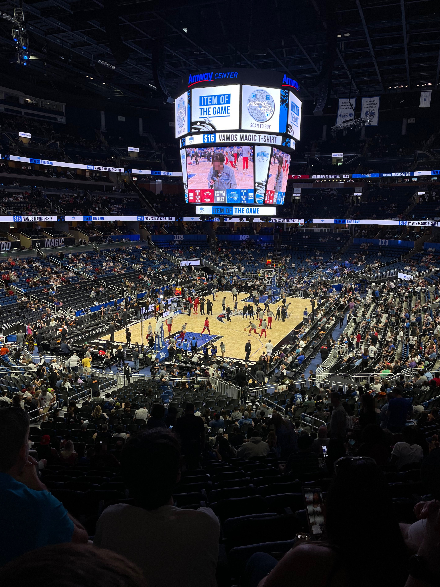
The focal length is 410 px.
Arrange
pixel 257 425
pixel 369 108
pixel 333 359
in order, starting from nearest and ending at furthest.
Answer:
pixel 257 425
pixel 333 359
pixel 369 108

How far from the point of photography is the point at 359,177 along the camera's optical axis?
53339 millimetres

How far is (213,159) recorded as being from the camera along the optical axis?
2350cm

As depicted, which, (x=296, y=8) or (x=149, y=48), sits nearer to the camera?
(x=296, y=8)

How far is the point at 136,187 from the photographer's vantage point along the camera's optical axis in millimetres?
56035

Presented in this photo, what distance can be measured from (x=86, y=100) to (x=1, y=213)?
20.5 metres

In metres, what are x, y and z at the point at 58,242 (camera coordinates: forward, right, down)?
(39.92, -15.73, -5.02)

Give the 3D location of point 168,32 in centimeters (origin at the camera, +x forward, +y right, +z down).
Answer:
(2876, -362, -1833)

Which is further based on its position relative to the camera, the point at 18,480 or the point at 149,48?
the point at 149,48

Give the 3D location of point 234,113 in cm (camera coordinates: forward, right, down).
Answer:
(2143, 76, -940)

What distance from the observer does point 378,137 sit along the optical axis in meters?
55.2

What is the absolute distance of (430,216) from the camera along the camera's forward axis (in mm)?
45607

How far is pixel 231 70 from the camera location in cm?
2159

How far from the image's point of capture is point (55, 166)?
4487cm

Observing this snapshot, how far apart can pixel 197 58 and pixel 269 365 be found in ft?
88.3

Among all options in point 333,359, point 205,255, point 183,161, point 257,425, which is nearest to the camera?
point 257,425

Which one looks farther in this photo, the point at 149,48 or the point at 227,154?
the point at 149,48

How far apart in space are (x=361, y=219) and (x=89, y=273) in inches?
1355

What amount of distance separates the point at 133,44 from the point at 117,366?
24687 millimetres

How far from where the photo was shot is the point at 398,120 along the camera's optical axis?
53194mm

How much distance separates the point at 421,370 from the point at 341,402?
4634mm

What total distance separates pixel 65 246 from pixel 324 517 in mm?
41144

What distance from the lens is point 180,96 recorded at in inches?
927
